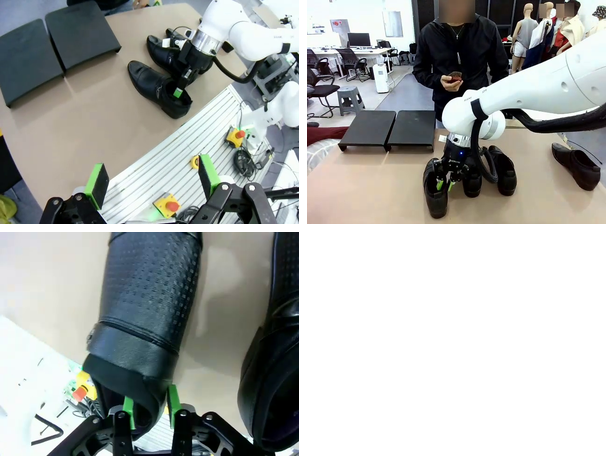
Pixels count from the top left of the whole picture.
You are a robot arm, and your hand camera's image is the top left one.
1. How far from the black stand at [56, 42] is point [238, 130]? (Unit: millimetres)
885 millimetres
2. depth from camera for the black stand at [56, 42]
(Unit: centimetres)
46.3 centimetres
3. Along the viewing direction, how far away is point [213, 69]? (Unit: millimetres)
778 millimetres
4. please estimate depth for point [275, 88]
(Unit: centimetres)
217.3 centimetres
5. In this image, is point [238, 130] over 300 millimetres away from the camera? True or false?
true
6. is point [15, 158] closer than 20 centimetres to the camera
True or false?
false
